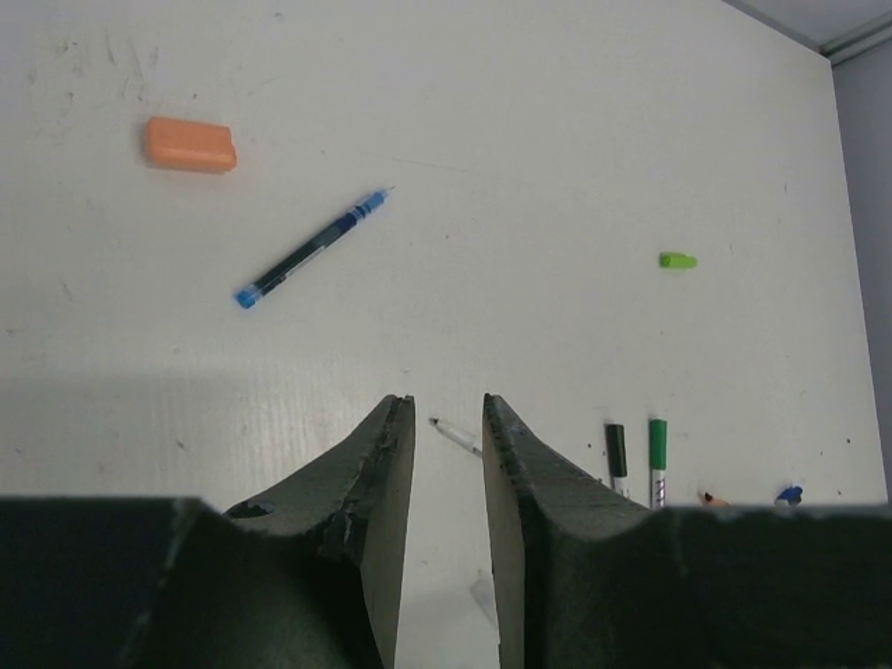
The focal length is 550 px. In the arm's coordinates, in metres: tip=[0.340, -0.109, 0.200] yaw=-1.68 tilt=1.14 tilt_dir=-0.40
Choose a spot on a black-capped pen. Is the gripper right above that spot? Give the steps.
Black-capped pen: at (613, 453)
Where the gripper would land: (273, 421)
Gap right in the picture ≈ 0.264 m
Gap up in the picture ≈ -0.018 m
Picture right, in the arm's axes = (cos(yaw), sin(yaw)) = (cos(-1.68), sin(-1.68)) = (-0.109, -0.994)
Picture up, in the arm's axes = (-sin(yaw), cos(yaw)) = (0.994, -0.109)
Move = gap right × picture right + gap up × picture up = 0.264 × (-0.109, -0.994) + (-0.018) × (0.994, -0.109) = (-0.047, -0.260) m
Target = tip + move = (0.340, -0.109) + (-0.047, -0.260) = (0.293, -0.369) m
Distance to move = √((-0.047)² + (-0.260)²) = 0.264 m
Lined up (within 0.02 m)? 0.264 ≥ 0.02, so no
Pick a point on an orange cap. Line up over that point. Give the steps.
Orange cap: at (190, 144)
Where the gripper would land: (273, 421)
Gap right in the picture ≈ -0.057 m
Gap up in the picture ≈ 0.138 m
Picture right, in the arm's axes = (cos(yaw), sin(yaw)) = (cos(-1.68), sin(-1.68)) = (-0.109, -0.994)
Picture up, in the arm's axes = (-sin(yaw), cos(yaw)) = (0.994, -0.109)
Move = gap right × picture right + gap up × picture up = -0.057 × (-0.109, -0.994) + 0.138 × (0.994, -0.109) = (0.143, 0.042) m
Target = tip + move = (0.340, -0.109) + (0.143, 0.042) = (0.483, -0.067) m
Distance to move = √(0.143² + 0.042²) = 0.149 m
Lined up before moving (within 0.02 m)? 0.149 ≥ 0.02, so no
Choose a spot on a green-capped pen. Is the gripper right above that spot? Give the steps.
Green-capped pen: at (657, 453)
Where the gripper would land: (273, 421)
Gap right in the picture ≈ 0.314 m
Gap up in the picture ≈ -0.019 m
Picture right, in the arm's axes = (cos(yaw), sin(yaw)) = (cos(-1.68), sin(-1.68)) = (-0.109, -0.994)
Picture up, in the arm's axes = (-sin(yaw), cos(yaw)) = (0.994, -0.109)
Move = gap right × picture right + gap up × picture up = 0.314 × (-0.109, -0.994) + (-0.019) × (0.994, -0.109) = (-0.053, -0.310) m
Target = tip + move = (0.340, -0.109) + (-0.053, -0.310) = (0.287, -0.419) m
Distance to move = √((-0.053)² + (-0.310)²) = 0.314 m
Lined up (within 0.02 m)? 0.314 ≥ 0.02, so no
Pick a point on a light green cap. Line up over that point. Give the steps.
Light green cap: at (678, 259)
Where the gripper would land: (273, 421)
Gap right in the picture ≈ 0.346 m
Gap up in the picture ≈ 0.153 m
Picture right, in the arm's axes = (cos(yaw), sin(yaw)) = (cos(-1.68), sin(-1.68)) = (-0.109, -0.994)
Picture up, in the arm's axes = (-sin(yaw), cos(yaw)) = (0.994, -0.109)
Move = gap right × picture right + gap up × picture up = 0.346 × (-0.109, -0.994) + 0.153 × (0.994, -0.109) = (0.114, -0.361) m
Target = tip + move = (0.340, -0.109) + (0.114, -0.361) = (0.454, -0.470) m
Distance to move = √(0.114² + (-0.361)²) = 0.379 m
Lined up before moving (within 0.02 m)? 0.379 ≥ 0.02, so no
